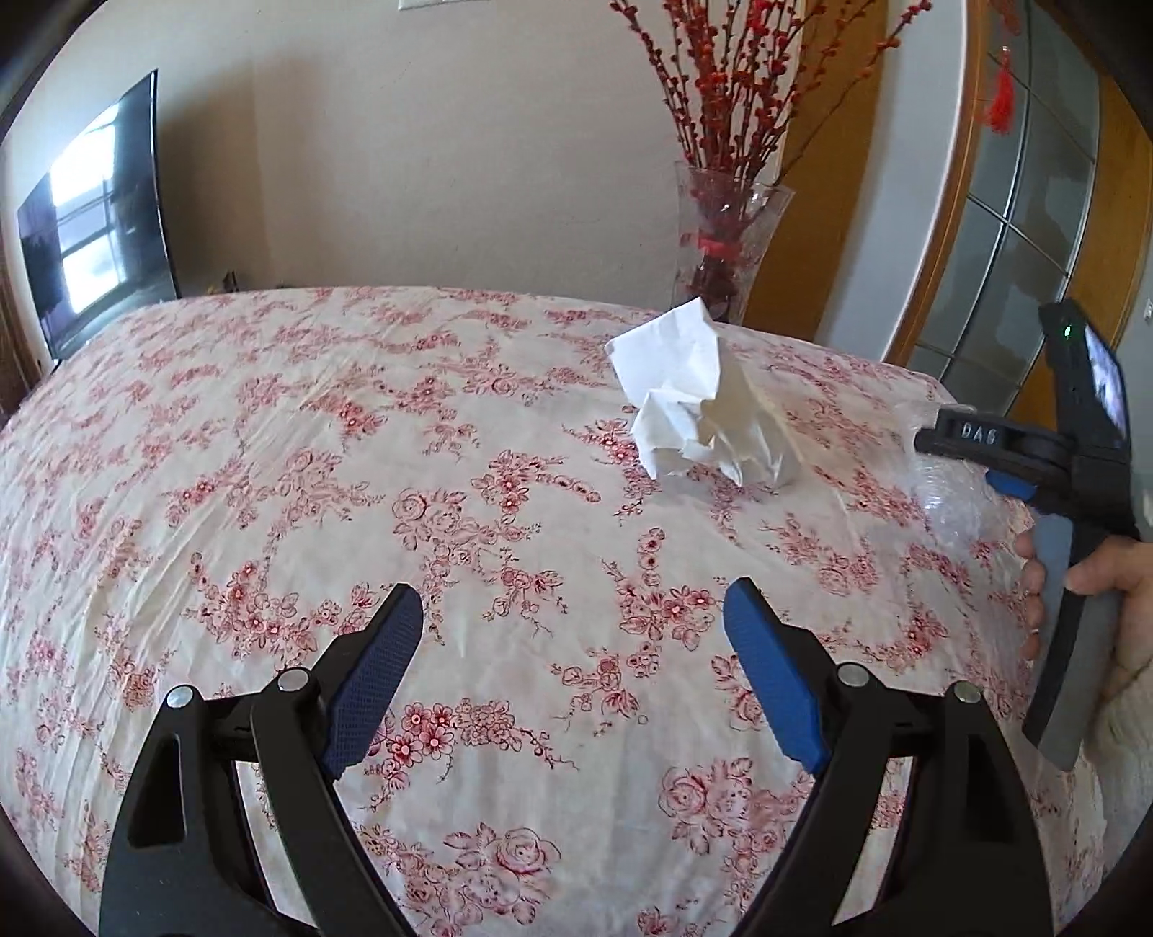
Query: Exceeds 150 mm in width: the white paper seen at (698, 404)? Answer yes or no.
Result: No
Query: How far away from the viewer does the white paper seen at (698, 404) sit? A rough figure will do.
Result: Roughly 19 cm from the viewpoint.
